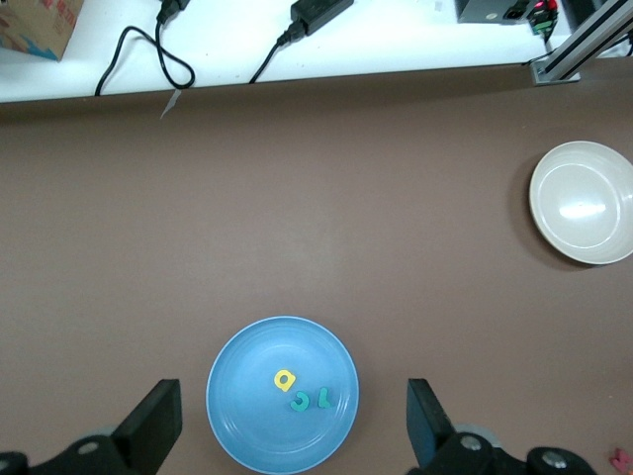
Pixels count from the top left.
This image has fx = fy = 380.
(1) Determine the axial distance between the fingertips and the blue plate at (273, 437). (Unit: centimetres)
Solution: 31.8 cm
(2) Side offset from my fingertips to the blue plate in centimetres?
Solution: left 5.1 cm
(3) What's the image-vertical offset of the blue plate from the gripper's line in the wrist camera in centimetres?
Solution: down 22.4 cm
